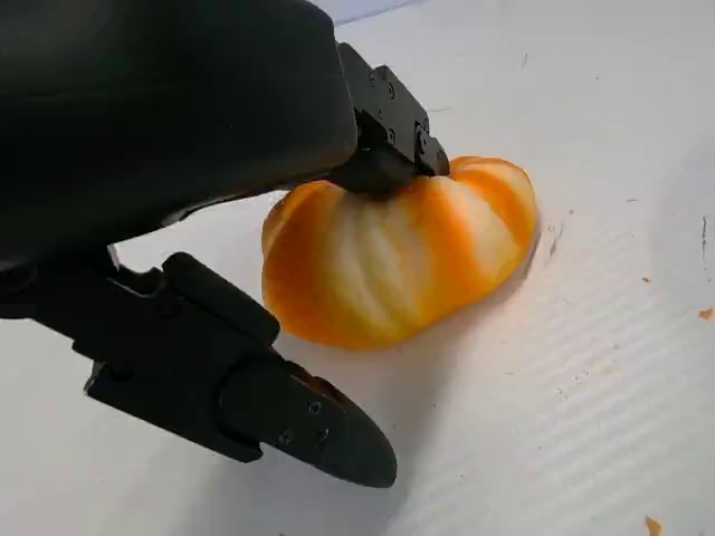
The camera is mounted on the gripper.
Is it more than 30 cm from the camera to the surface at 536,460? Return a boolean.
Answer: False
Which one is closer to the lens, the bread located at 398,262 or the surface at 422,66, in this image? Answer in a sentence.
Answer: In the depth comparison of the bread located at 398,262 and the surface at 422,66, the closer one is the bread located at 398,262.
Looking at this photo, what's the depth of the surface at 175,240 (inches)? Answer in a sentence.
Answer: The camera is separated from the surface at 175,240 by 11.4 in.
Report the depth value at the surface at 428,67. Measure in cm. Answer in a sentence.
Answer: Seen from the camera, the surface at 428,67 lies at a depth of 32.5 cm.
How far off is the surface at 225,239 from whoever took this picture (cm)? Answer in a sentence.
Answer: Looking through the camera, the surface at 225,239 is about 26.7 cm away.
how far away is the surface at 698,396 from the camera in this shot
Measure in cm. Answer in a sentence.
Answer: The distance from the camera to the surface at 698,396 is 11.5 cm.
